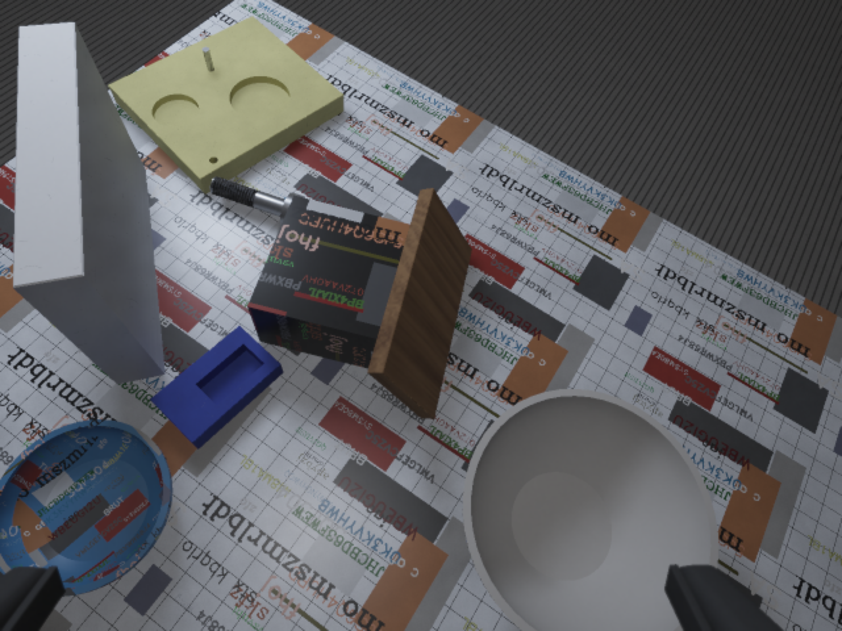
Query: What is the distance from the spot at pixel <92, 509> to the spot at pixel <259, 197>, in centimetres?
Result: 25.8
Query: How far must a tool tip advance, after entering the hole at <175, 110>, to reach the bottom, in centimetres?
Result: 0.7
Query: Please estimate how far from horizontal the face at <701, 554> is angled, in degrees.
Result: 77
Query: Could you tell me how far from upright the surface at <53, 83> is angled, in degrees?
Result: 90
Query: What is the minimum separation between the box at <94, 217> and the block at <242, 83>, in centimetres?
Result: 2.3
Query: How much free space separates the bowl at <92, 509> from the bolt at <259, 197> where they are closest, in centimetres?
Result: 19.2
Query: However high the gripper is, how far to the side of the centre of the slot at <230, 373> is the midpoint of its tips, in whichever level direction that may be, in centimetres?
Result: 17.2
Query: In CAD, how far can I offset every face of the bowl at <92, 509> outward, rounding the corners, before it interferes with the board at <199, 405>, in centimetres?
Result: 1.7
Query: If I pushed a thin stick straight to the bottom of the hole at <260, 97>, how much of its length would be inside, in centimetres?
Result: 0.8
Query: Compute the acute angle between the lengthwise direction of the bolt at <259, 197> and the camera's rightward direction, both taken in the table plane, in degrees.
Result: 18
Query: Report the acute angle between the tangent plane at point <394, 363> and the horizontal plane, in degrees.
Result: 57
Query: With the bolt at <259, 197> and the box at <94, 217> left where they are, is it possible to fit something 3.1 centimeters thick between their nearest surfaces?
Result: Yep.
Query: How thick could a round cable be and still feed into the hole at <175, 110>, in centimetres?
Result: 4.0
